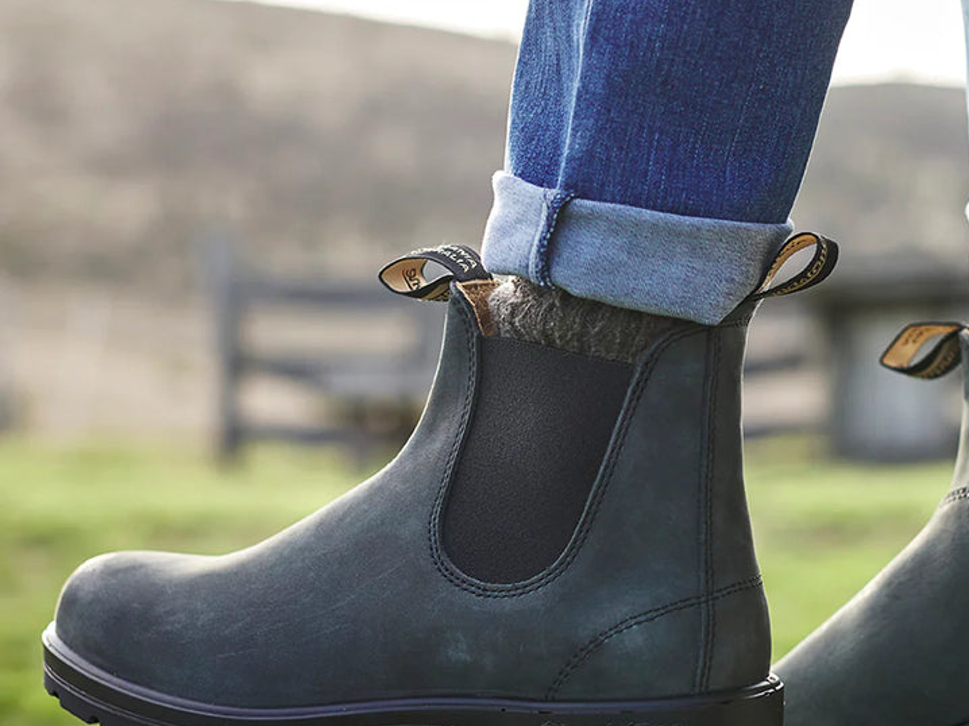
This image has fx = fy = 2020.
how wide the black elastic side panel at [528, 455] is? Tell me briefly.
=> roughly 5.3 centimeters
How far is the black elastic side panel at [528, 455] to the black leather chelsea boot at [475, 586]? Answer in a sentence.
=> It's about 5.6 centimeters.
